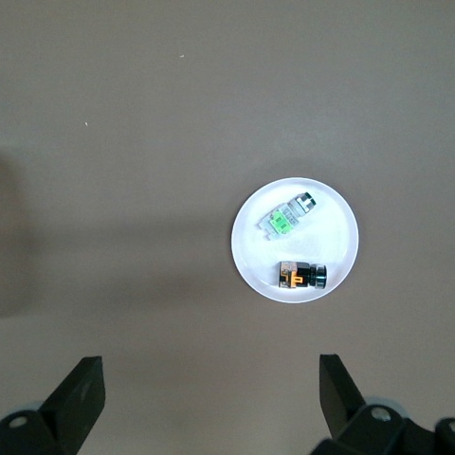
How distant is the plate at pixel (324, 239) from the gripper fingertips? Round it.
~41 centimeters
